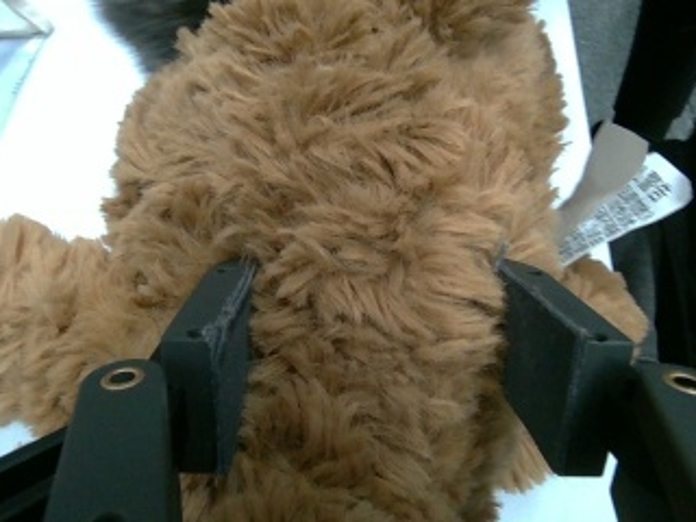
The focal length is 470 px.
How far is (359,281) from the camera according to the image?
99mm

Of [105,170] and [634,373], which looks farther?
[105,170]

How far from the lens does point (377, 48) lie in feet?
0.380

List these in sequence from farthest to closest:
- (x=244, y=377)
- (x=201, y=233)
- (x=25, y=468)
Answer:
(x=201, y=233) > (x=244, y=377) > (x=25, y=468)

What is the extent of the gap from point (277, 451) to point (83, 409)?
0.044 meters

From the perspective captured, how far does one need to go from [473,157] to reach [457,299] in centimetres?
3.6

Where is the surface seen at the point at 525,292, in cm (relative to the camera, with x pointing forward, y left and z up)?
(9.2, -3.4, -0.6)

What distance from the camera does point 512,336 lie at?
0.313ft

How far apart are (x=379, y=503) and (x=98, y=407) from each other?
5.7cm

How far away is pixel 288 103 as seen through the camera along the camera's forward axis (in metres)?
0.113

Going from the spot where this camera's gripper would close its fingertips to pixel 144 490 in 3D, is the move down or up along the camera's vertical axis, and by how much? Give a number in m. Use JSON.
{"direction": "down", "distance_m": 0.017}

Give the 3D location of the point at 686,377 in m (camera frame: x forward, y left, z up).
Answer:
(0.072, -0.051, -0.017)

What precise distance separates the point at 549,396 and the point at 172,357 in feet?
0.206

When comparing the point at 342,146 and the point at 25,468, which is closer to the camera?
the point at 25,468

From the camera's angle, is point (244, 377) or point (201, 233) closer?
point (244, 377)

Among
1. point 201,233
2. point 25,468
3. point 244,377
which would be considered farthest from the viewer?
point 201,233

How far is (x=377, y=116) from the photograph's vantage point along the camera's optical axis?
111 mm

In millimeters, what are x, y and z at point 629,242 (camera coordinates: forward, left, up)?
(296, -173, 11)

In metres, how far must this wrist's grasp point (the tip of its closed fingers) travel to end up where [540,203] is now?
0.055

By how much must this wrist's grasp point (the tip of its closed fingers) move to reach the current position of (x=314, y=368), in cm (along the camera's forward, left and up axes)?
(-1.8, 1.2, -1.4)

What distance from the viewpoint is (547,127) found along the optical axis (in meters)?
0.142

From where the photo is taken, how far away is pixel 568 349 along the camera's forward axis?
0.077 metres

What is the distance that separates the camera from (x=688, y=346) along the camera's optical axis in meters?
0.250

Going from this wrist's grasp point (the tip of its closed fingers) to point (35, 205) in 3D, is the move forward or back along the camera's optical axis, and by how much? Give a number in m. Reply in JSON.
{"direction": "forward", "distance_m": 0.118}

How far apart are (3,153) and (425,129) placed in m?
0.248

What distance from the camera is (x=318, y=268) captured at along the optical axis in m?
0.101

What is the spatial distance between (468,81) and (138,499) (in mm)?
119
